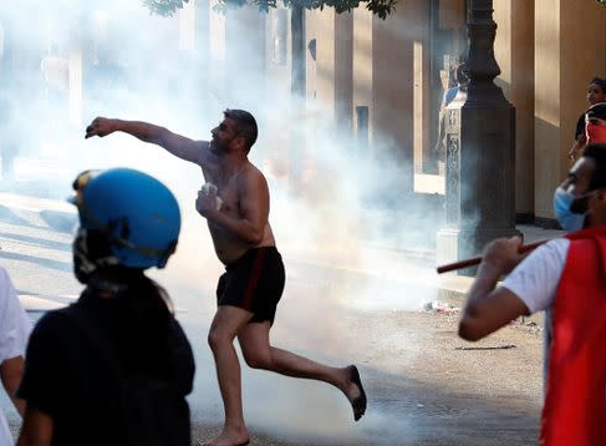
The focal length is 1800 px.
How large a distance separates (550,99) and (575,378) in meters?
15.8

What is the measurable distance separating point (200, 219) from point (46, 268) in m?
5.81

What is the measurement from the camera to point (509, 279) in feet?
13.8

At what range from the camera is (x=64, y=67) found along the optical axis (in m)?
31.3

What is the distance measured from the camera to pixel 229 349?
8422 mm

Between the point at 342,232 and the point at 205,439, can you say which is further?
the point at 342,232

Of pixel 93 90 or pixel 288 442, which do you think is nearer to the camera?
pixel 288 442

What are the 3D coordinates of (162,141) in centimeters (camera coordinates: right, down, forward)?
(-71, -41, 912)

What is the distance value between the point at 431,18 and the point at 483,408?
1711 cm

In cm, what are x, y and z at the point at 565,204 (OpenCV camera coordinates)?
(64, -4, 441)

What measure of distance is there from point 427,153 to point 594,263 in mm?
22469

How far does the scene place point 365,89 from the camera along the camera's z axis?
26728mm

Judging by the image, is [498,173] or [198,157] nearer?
[198,157]

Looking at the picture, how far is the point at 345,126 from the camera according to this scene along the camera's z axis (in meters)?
27.6

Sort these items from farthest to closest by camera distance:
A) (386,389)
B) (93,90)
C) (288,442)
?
(93,90)
(386,389)
(288,442)

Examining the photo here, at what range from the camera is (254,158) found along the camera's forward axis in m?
27.6

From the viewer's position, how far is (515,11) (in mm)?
20742

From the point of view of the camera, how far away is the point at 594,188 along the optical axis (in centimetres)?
437

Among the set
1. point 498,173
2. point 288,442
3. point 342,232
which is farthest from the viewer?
point 342,232

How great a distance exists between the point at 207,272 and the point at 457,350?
4.68 meters

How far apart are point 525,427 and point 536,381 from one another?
4.90 ft

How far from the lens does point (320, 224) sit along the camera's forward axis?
20354 mm

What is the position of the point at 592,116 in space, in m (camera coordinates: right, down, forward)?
(1.82, -0.67, 11.32)
